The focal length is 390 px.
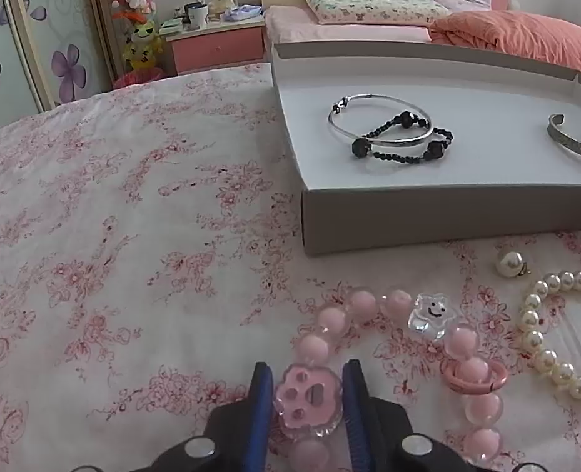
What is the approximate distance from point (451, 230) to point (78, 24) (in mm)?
2016

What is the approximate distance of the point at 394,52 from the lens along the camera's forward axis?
0.989 feet

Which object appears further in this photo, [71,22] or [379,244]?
[71,22]

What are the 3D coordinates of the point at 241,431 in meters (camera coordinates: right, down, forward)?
(-0.012, 0.045, 0.081)

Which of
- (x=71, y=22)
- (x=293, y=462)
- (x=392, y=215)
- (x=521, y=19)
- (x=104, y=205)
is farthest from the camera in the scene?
(x=71, y=22)

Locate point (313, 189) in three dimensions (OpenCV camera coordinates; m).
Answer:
(0.008, -0.017, 0.142)

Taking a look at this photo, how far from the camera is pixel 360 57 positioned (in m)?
0.302

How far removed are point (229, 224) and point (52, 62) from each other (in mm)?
1600

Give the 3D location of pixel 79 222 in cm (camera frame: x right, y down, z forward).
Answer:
(-12.1, -1.1, 19.7)

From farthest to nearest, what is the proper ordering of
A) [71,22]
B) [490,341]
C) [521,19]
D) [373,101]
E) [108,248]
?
[71,22] → [521,19] → [373,101] → [108,248] → [490,341]

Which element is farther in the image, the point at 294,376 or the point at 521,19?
the point at 521,19

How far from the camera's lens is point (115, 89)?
1.673 metres

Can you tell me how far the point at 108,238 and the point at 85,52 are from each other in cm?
191.4

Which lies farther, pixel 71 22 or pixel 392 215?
pixel 71 22

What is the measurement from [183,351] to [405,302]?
0.282 feet

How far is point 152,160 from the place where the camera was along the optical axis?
234 mm

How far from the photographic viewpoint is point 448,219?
0.512 feet

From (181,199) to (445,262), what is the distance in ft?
0.451

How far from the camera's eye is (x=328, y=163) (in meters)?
0.214

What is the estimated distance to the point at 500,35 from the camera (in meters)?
0.939

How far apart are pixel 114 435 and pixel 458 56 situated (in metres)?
0.374

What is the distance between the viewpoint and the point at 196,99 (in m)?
0.301

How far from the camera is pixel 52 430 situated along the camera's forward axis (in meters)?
0.111
